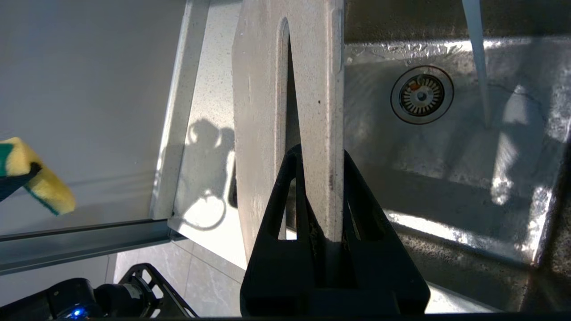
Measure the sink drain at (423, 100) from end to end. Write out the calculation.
Physical size ≈ 11.4 cm
Edge pixels: (411, 69), (432, 121)
Apparent size = √((432 - 411)² + (121 - 69)²) = 56 px
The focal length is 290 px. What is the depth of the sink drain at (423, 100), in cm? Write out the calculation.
Distance from the camera = focal length · physical size / apparent size = 290 · 11.4 / 56 = 59.0 cm
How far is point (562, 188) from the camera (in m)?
0.438
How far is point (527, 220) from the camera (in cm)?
46.0
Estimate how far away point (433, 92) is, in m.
0.551
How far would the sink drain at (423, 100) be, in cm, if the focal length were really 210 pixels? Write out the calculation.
Distance from the camera = focal length · physical size / apparent size = 210 · 11.4 / 56 = 42.8 cm
